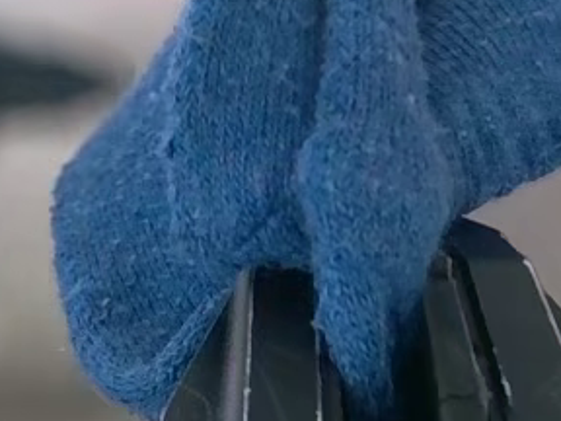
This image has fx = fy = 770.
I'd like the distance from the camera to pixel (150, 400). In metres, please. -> 0.093 m
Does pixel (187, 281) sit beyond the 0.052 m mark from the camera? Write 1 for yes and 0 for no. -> 1
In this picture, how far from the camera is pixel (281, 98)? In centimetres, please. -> 7.8 cm
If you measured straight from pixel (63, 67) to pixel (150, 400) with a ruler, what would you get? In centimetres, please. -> 11.4 cm
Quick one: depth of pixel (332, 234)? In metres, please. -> 0.068 m
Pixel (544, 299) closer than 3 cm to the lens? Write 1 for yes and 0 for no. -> 0
